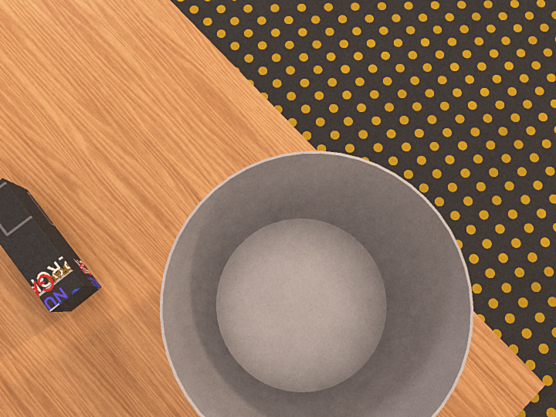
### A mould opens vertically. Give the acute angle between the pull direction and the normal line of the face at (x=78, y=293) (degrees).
89

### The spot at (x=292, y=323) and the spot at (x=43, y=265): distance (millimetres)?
182

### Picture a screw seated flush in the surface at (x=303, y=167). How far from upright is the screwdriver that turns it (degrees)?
86

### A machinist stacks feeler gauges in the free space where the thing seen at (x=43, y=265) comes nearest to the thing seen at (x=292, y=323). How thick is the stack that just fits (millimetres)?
83

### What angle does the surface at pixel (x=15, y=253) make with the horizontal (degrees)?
0

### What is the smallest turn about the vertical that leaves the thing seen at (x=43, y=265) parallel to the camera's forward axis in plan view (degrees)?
43

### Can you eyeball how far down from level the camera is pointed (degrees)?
79

